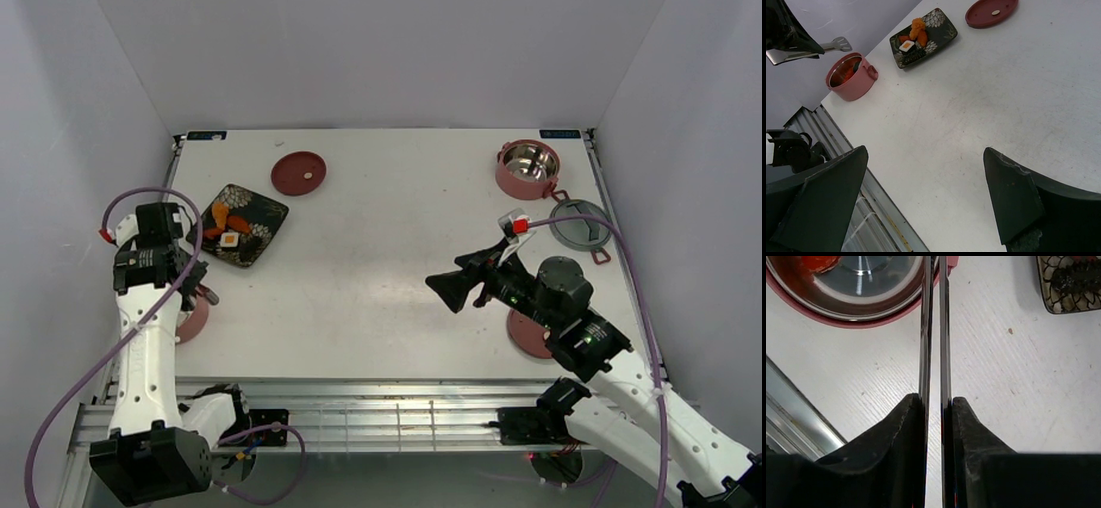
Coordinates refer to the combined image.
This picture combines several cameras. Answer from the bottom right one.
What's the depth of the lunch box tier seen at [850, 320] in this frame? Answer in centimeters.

Roughly 24.6 centimeters from the viewpoint.

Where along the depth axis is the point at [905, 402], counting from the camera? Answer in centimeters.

Somewhere near 13.2 centimeters.

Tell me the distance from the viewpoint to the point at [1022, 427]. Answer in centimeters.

It's 36.5 centimeters away.

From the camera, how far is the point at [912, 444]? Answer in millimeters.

Looks like 89 millimeters.

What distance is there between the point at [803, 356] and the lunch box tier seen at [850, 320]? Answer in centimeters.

Around 9.2 centimeters, point to point.

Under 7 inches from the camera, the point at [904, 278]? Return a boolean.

false

